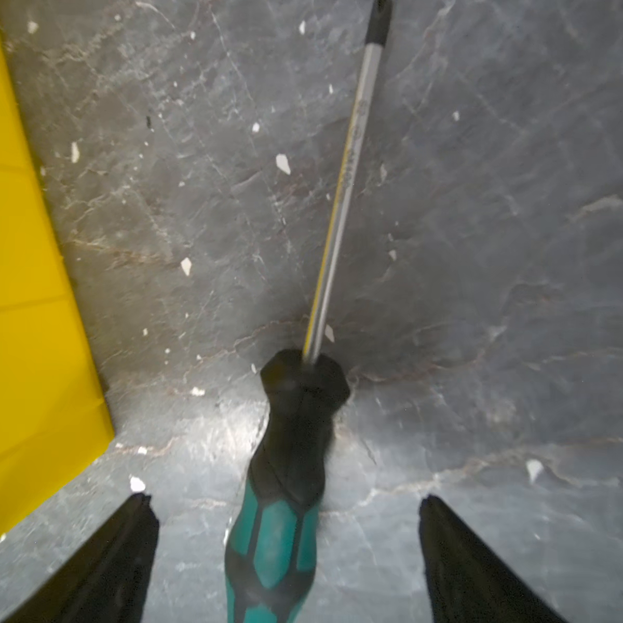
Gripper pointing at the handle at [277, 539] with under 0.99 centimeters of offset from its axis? No
